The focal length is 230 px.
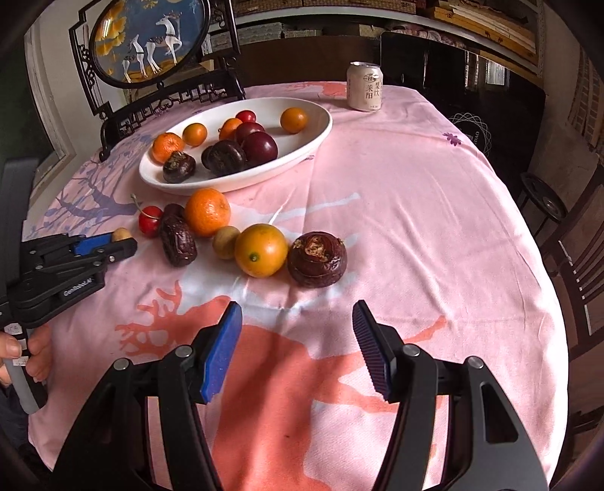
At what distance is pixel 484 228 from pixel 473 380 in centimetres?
17.3

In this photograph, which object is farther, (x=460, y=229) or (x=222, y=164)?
(x=222, y=164)

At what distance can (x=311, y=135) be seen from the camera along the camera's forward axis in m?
0.264

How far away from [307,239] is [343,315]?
0.056 metres

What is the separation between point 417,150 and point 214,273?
27.1 cm

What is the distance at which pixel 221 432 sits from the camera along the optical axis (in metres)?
0.096

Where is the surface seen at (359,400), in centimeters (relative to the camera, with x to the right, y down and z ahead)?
(3.3, 8.4, 10.4)

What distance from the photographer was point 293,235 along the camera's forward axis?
18.3 cm

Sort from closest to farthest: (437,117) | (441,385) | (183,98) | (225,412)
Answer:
(441,385) < (225,412) < (437,117) < (183,98)

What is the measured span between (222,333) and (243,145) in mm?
195

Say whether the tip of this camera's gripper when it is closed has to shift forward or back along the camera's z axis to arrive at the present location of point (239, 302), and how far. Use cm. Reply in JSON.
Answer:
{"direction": "forward", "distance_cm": 2.3}

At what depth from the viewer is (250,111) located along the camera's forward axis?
293 millimetres

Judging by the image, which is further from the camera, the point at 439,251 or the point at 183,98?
the point at 183,98

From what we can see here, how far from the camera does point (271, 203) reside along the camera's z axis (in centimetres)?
21.0

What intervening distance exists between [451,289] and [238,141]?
259 mm

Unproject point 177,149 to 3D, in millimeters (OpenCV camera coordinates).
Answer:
(-160, -129, 258)

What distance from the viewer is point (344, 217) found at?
190mm

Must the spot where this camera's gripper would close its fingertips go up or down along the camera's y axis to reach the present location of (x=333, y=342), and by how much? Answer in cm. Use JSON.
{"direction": "down", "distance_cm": 1.9}

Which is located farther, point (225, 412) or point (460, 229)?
point (460, 229)

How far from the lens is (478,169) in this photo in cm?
21.9

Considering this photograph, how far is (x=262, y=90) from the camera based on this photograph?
0.500 metres

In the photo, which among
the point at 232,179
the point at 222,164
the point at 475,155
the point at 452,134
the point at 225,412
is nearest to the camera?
the point at 225,412

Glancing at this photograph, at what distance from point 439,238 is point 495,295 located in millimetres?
69

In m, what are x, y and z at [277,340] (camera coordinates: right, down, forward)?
(-0.013, 0.056, 0.133)

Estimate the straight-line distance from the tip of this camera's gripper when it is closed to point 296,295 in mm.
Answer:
22

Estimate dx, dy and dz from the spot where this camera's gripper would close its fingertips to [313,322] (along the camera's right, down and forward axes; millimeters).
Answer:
(8, 10, 8)

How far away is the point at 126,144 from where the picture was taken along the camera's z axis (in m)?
0.404
